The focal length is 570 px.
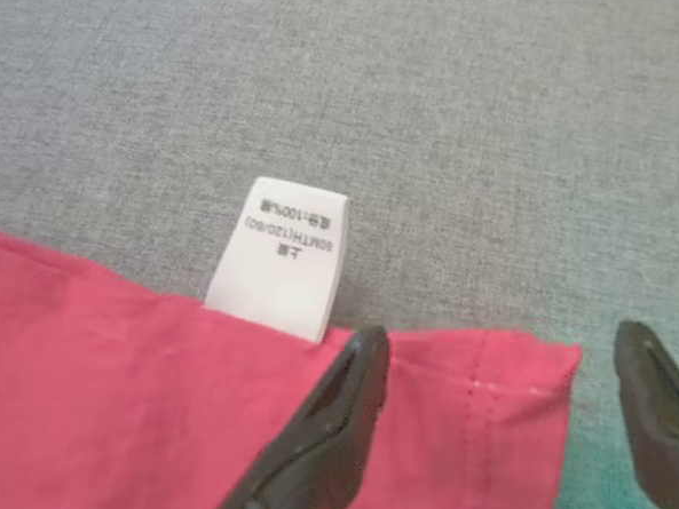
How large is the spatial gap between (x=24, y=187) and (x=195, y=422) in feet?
0.289

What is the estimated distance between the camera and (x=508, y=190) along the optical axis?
0.485 ft

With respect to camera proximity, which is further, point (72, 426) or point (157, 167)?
point (157, 167)

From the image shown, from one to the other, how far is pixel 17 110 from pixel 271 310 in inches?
4.31

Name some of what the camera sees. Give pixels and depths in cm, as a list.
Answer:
- white label (278, 256): 13.1 cm

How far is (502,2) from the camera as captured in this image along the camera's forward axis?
0.623 feet

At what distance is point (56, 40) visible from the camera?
8.11 inches

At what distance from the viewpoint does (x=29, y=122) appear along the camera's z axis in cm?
18.7

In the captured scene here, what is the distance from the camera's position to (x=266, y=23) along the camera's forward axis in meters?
0.197

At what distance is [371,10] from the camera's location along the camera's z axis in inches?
7.65

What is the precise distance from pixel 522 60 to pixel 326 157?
0.070 m

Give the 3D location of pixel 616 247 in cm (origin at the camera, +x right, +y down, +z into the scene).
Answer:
(7.0, -0.2, 13.4)

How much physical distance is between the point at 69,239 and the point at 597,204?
13.5 centimetres

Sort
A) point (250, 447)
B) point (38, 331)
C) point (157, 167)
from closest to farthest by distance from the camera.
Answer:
point (250, 447) → point (38, 331) → point (157, 167)

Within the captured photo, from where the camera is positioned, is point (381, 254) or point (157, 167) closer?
point (381, 254)

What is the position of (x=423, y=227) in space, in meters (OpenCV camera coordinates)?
(0.021, -0.007, 0.146)

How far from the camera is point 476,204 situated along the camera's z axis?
0.147 m

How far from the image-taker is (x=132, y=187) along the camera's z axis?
0.548 ft
